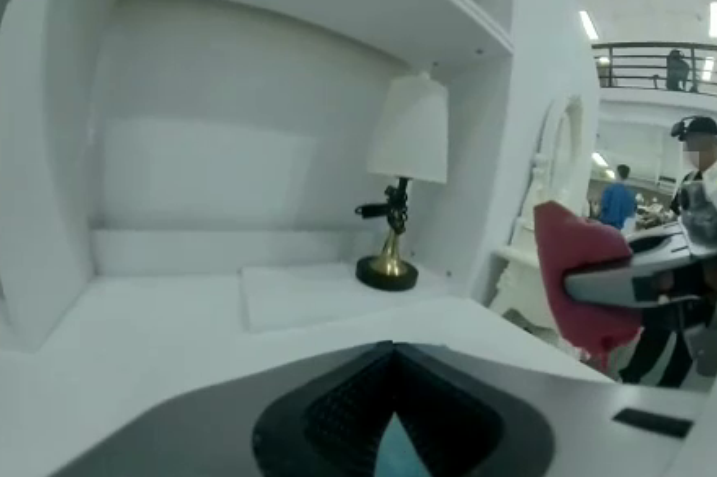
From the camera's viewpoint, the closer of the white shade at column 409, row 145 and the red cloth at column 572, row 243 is the red cloth.
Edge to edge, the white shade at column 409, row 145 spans 11.9 cm.
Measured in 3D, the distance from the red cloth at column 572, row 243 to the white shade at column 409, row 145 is 29.3 cm.
